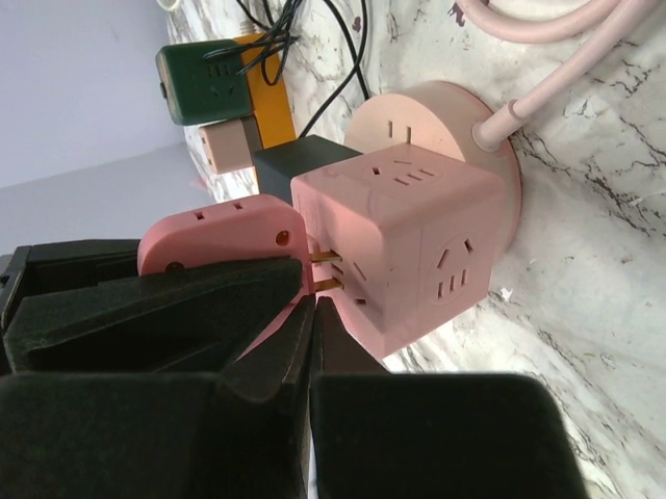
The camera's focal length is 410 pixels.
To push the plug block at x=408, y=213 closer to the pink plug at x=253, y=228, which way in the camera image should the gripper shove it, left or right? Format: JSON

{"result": "left"}

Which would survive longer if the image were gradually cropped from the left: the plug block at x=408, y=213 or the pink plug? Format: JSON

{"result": "the plug block"}

